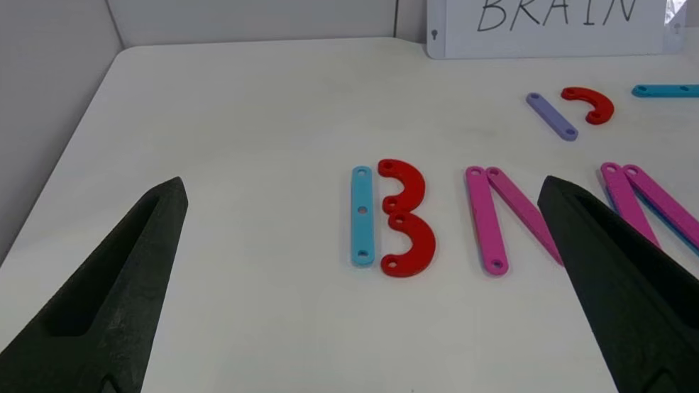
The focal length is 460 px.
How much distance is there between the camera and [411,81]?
575mm

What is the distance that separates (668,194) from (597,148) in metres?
0.079

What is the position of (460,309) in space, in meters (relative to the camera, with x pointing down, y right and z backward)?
(0.090, 0.088, -0.366)

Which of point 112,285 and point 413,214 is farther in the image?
point 413,214

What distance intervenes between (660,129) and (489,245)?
27.1 centimetres

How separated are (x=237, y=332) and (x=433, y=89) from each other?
368 millimetres

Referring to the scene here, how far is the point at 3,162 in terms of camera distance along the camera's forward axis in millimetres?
435

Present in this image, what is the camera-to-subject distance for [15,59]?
0.455 metres

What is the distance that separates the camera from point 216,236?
0.416m

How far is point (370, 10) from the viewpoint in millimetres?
634

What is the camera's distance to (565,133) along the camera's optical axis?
0.497m

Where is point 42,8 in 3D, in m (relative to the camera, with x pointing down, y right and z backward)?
(-0.208, -0.341, -0.494)

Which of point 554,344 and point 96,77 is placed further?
point 96,77

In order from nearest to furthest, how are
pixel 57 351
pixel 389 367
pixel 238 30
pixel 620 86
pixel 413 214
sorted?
pixel 57 351 < pixel 389 367 < pixel 413 214 < pixel 620 86 < pixel 238 30

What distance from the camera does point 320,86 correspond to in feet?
1.880

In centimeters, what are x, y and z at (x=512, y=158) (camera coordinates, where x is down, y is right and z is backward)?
(-3.9, 16.7, -48.0)

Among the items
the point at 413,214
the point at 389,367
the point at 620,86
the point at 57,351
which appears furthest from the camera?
the point at 620,86

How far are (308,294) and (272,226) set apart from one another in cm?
8.0

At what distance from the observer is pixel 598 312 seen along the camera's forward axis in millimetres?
97

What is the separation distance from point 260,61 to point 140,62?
169 millimetres

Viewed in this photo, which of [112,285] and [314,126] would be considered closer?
[112,285]

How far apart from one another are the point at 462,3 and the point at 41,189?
0.550m

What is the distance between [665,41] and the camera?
609 millimetres
